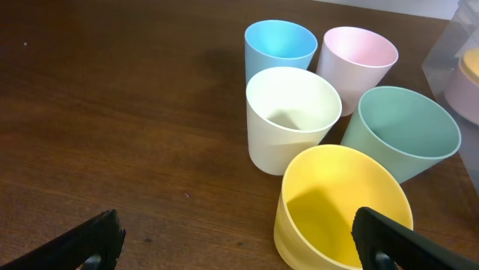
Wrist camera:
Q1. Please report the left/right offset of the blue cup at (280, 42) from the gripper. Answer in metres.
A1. Right by 0.047 m.

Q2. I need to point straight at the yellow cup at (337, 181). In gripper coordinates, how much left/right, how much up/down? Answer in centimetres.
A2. Right by 7.4 cm, down by 4.0 cm.

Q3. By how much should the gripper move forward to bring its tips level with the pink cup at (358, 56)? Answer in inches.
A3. ~9.0 in.

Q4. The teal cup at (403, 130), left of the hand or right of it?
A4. Right.

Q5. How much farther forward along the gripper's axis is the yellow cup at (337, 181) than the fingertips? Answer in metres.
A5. ~0.080 m.

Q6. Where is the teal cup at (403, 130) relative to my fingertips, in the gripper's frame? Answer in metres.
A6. Right by 0.156 m, down by 0.025 m, forward by 0.139 m.

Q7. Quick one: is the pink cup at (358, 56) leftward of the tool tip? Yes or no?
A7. No.

